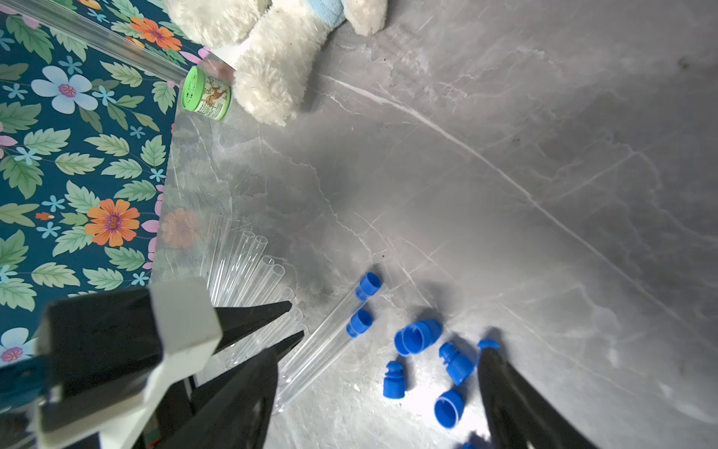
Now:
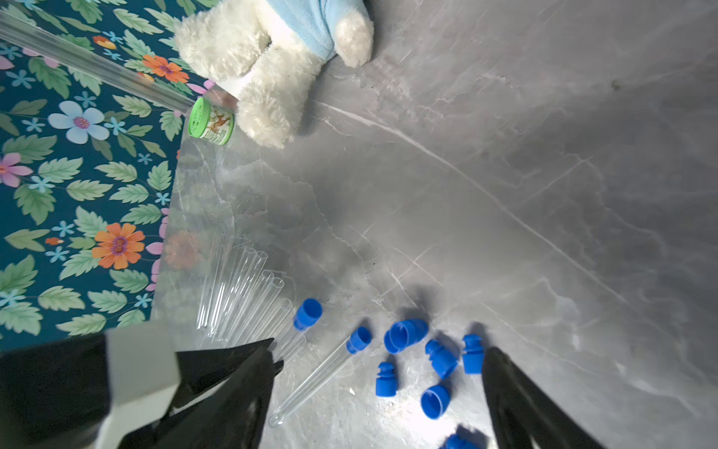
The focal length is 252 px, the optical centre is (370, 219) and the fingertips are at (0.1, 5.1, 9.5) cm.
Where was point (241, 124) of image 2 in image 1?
[238, 97]
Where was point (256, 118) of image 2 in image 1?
[255, 90]
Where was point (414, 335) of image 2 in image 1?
[428, 338]
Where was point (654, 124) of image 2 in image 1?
out of view
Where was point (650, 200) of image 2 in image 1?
[714, 203]
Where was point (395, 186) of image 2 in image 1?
[408, 173]
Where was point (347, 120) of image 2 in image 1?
[355, 97]
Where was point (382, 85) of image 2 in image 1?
[397, 57]
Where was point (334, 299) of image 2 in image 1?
[339, 291]
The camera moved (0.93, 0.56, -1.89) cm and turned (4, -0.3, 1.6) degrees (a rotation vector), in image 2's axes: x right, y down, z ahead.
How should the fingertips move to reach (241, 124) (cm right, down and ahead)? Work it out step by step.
Match in image 1: (238, 97)
Lens distortion: small
Without the rotation = (238, 97) rotated by (-4, 0.3, -1.6) degrees = (241, 122)
Parallax in y = 122 - 124 = -2 px, too small to triangulate
Estimated depth ≈ 27.2 cm
Right of the camera ≈ -14.0 cm
Down from the camera ≈ -9.5 cm
From the fingertips = (right, down, depth) - fingertips = (-14.0, -9.5, 27.2) - (0.1, 5.1, 9.5) = (-14.1, -14.6, 17.7) cm
Between the fingers? no
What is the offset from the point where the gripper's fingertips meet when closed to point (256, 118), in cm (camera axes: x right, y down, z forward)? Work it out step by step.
Match in image 1: (255, 90)
Lens distortion: small
Without the rotation = (255, 90) rotated by (-4, 0.3, -1.6) degrees = (257, 115)
Parallax in y = 115 - 118 = -3 px, too small to triangulate
Estimated depth ≈ 26.3 cm
Right of the camera ≈ -12.0 cm
Down from the camera ≈ -9.9 cm
From the fingertips = (right, down, depth) - fingertips = (-12.0, -9.9, 26.3) - (0.1, 5.1, 9.5) = (-12.1, -15.0, 16.8) cm
Between the fingers? no
